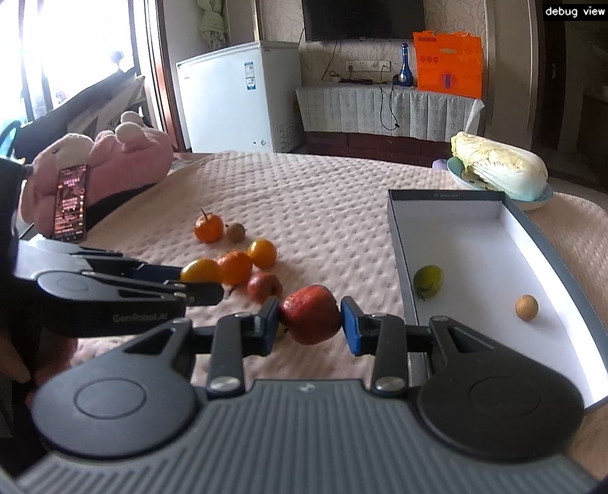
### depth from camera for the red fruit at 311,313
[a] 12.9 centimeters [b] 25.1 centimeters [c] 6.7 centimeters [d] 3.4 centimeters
[a]

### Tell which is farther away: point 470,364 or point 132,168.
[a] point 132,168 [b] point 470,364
[a]

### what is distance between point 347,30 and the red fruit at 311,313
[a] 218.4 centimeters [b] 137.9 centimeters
[a]

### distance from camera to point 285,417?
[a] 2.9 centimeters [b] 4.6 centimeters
[b]

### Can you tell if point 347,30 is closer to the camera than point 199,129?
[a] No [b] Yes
[b]

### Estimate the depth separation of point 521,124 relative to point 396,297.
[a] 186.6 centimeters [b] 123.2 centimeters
[b]

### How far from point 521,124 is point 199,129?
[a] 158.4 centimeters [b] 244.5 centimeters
[b]

